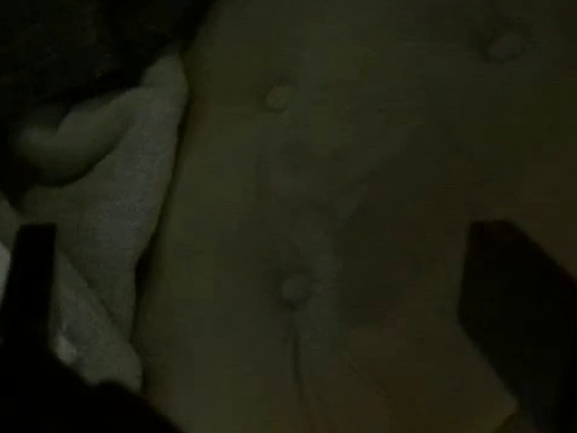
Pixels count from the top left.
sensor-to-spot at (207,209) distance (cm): 41.2
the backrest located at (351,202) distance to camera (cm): 40.5
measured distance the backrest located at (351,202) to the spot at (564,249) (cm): 9.0
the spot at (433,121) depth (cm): 40.4
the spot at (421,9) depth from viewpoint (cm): 40.6
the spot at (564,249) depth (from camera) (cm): 41.1
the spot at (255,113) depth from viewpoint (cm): 41.6
